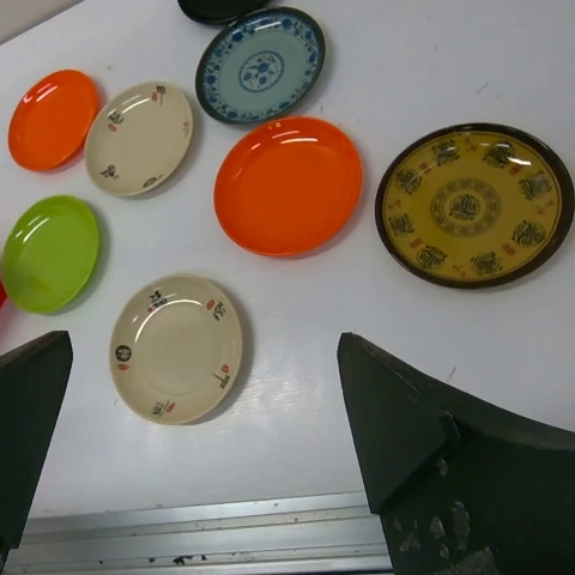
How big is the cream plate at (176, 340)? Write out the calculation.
Actual size ≈ 15.1 cm
Edge pixels: (176, 276), (176, 423)
Size in pixels = 423 - 276 = 147 px
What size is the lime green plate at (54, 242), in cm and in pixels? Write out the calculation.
Actual size ≈ 14.7 cm
Edge pixels: (24, 308), (78, 199)
Size in pixels = √((78 - 24)² + (308 - 199)²) = 122 px
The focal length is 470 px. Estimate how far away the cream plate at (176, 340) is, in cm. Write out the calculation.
Depth = focal length · actual size / size in pixels = 470 · 15.1 / 147 = 48.3 cm
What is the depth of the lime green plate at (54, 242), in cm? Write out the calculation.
Depth = focal length · actual size / size in pixels = 470 · 14.7 / 122 = 56.6 cm
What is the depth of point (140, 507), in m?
0.46
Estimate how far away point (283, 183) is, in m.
0.48
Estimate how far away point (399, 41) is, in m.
0.47
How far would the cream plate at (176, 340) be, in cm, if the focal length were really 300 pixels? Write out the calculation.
Depth = focal length · actual size / size in pixels = 300 · 15.1 / 147 = 30.8 cm
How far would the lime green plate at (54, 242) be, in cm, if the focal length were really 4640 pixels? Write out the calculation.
Depth = focal length · actual size / size in pixels = 4640 · 14.7 / 122 = 559.1 cm
